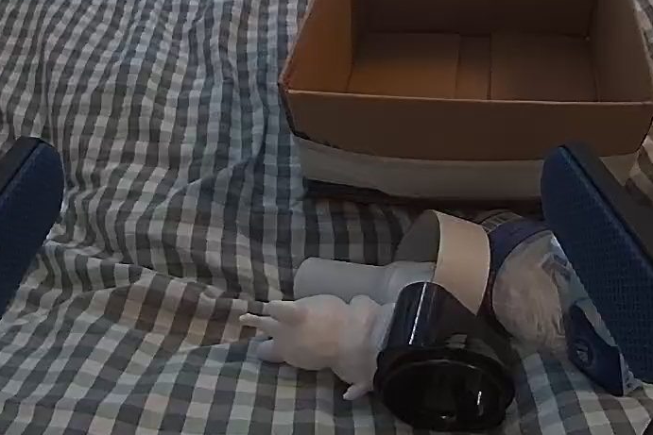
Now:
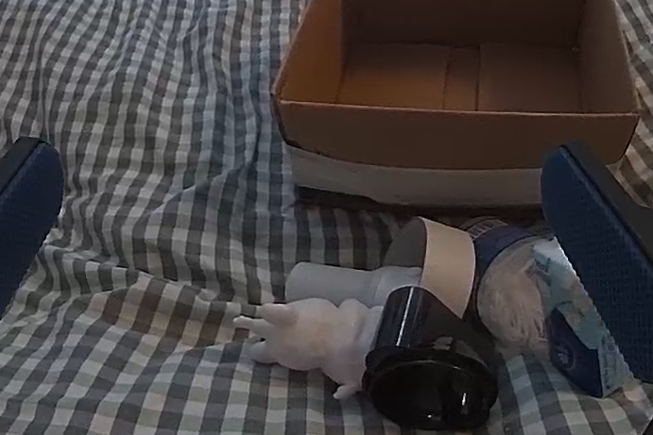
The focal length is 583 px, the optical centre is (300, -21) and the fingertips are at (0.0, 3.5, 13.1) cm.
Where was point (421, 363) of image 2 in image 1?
[434, 362]
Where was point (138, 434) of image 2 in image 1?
out of view
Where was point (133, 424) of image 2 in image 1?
[135, 426]
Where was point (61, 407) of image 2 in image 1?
[60, 408]
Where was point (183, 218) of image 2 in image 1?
[189, 212]
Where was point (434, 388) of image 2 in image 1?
[447, 388]
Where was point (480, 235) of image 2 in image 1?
[495, 229]
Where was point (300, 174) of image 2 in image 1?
[309, 166]
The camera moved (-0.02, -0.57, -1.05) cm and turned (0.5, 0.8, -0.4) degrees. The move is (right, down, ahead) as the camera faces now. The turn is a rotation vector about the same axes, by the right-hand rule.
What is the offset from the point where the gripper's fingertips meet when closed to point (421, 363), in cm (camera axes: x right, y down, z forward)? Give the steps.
Same point in image 1: (434, 362)
Lens distortion: too large to triangulate
Estimated depth: about 20.7 cm
Right of the camera: about 5.2 cm
Down from the camera: about 16.5 cm
From the fingertips = (right, down, depth) - fingertips = (5.2, 16.5, 20.7) - (0.0, 3.5, 13.1) = (5.2, 13.0, 7.6) cm
Between the fingers? no
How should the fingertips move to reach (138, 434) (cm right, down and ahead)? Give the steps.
Same point in image 1: out of view, so can't triangulate
Estimated depth: about 18.5 cm
Right of the camera: about -6.9 cm
Down from the camera: about 19.5 cm
From the fingertips = (right, down, depth) - fingertips = (-6.9, 19.5, 18.5) - (0.0, 3.5, 13.1) = (-6.9, 16.0, 5.4) cm
Between the fingers? no
